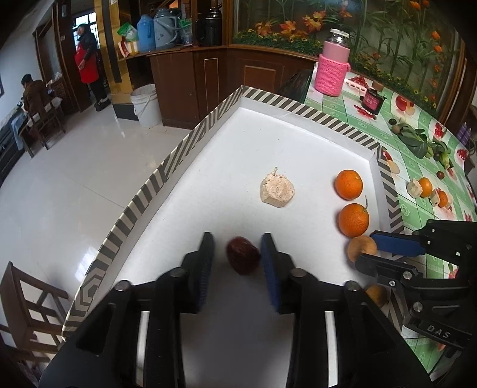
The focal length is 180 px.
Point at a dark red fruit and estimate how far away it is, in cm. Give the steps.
Position in the image: (242, 253)
Endpoints: (228, 242), (255, 268)
Size in pixels = sqrt((255 - 228)**2 + (268 - 242)**2) = 37 px
True size ~ 2.7 cm
Distance = focal length * true size / size in pixels = 180 * 2.7 / 37 = 13.1 cm
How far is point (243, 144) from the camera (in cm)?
20.5
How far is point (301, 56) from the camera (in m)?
0.879
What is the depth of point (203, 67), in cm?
107.7
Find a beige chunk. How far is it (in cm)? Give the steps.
Position in the image: (277, 190)
Endpoints: (264, 178), (287, 202)
Size in pixels = sqrt((287 - 264)**2 + (202 - 178)**2) = 33 px
True size ~ 2.9 cm
Distance = focal length * true size / size in pixels = 180 * 2.9 / 33 = 15.8 cm
